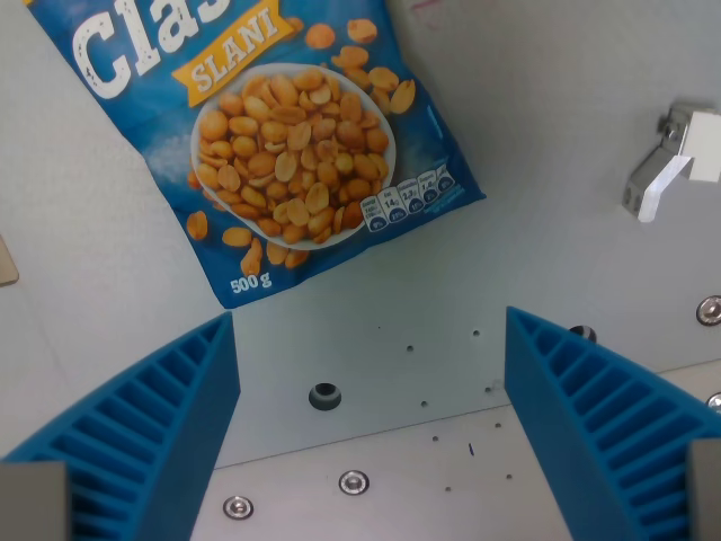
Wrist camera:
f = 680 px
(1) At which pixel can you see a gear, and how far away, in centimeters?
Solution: Not in the image
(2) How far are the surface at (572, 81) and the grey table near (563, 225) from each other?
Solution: 7.0 centimetres
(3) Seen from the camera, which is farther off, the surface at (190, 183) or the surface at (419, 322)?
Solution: The surface at (419, 322)
